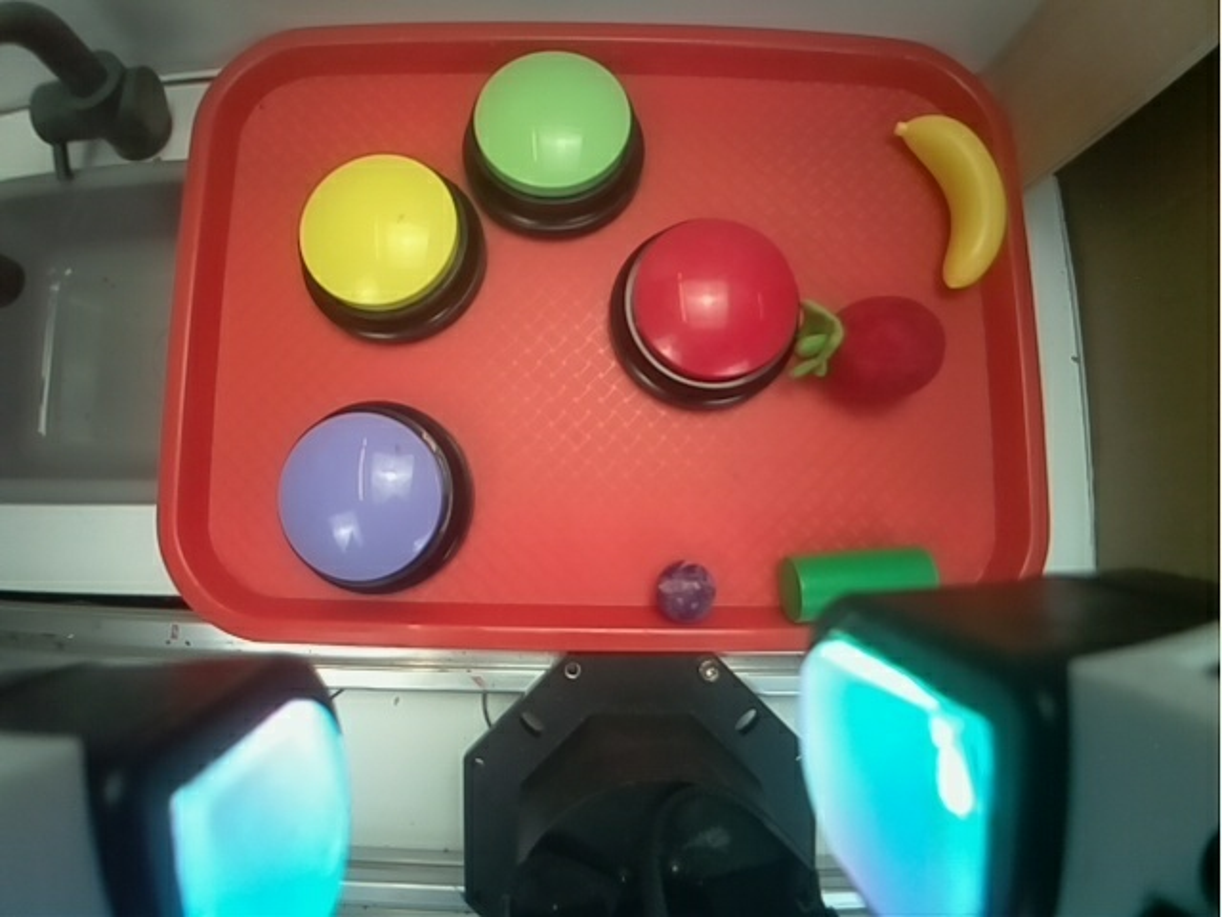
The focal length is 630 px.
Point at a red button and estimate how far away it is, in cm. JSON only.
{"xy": [711, 302], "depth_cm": 25.7}
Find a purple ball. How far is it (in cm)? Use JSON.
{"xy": [686, 591], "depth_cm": 27.2}
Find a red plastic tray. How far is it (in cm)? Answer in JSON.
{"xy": [573, 478], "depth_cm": 29.3}
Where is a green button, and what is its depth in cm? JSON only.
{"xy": [554, 125], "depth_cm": 27.4}
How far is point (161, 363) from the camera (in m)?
0.298
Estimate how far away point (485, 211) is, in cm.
29.9
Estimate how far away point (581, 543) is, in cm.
29.1
